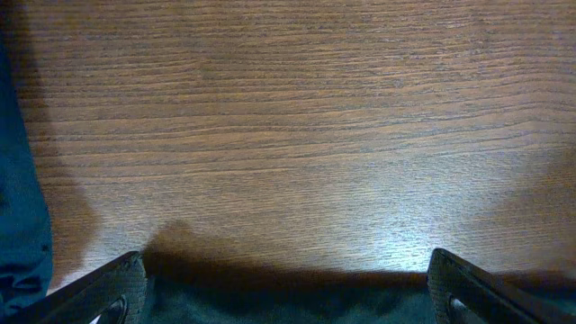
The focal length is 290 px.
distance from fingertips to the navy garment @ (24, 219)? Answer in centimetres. 14.2 cm
